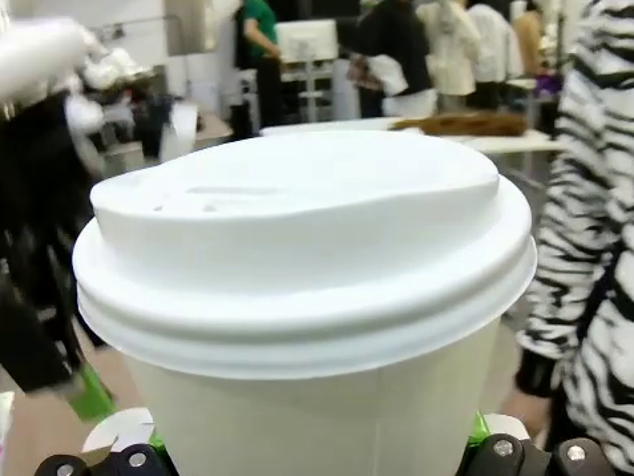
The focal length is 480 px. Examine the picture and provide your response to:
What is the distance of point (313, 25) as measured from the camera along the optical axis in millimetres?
4774

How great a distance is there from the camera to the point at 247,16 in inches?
154.14

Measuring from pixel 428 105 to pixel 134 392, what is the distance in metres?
2.665

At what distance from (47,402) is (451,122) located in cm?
176.7

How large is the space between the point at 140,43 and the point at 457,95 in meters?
4.312

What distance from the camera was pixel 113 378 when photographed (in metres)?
0.675

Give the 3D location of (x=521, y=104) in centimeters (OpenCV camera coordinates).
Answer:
(184.3, -120.3, 397.8)

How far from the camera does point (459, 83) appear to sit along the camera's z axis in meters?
3.162

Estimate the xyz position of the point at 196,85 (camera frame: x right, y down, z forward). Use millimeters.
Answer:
(-1560, -1999, 5981)

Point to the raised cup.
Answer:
[305, 431]

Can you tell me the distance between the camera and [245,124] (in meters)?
5.281

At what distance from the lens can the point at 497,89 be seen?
3.971 m

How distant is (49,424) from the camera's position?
58.0cm

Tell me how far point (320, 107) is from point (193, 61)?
204.9cm

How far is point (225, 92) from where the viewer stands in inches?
240.03
